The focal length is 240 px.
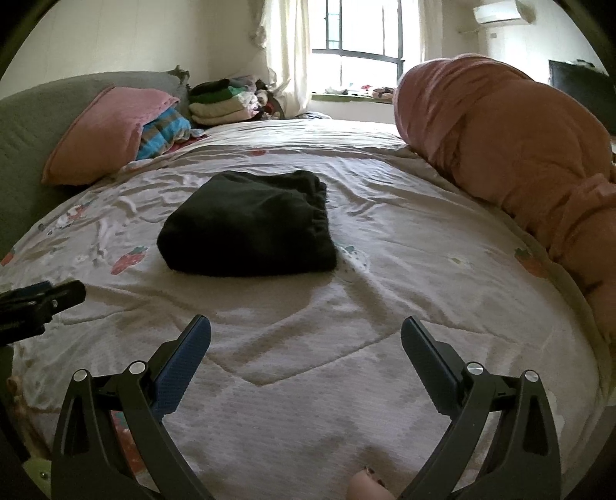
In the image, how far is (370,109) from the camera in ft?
7.82

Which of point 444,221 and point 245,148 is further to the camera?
point 245,148

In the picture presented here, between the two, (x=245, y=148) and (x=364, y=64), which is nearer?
(x=245, y=148)

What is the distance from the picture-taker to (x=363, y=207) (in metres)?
0.38

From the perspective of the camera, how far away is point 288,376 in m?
0.15

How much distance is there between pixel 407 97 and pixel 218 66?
105.33 inches

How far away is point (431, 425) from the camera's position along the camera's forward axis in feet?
0.35

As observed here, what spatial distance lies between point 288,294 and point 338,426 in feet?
0.42

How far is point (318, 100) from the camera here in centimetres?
236.5

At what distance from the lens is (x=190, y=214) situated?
232 millimetres

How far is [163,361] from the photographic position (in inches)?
2.73

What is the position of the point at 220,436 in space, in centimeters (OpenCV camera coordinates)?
(-5.4, 11.6, 10.9)

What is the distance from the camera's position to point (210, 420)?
0.12 m

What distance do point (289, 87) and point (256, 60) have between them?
549mm

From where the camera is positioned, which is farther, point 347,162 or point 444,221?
point 347,162

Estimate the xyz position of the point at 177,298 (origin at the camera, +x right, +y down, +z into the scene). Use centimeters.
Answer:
(-12.9, 4.6, 21.1)

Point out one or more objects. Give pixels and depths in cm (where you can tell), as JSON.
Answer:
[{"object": "striped blue cloth", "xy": [162, 133], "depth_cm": 74.3}, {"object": "garment", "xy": [250, 223], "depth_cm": 23.8}, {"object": "grey headboard", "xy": [31, 127]}, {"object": "pink pillow", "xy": [112, 131]}, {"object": "rolled pink quilt", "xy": [520, 154]}, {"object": "bedspread", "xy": [385, 269], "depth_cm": 23.9}]

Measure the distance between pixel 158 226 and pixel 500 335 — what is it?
494mm
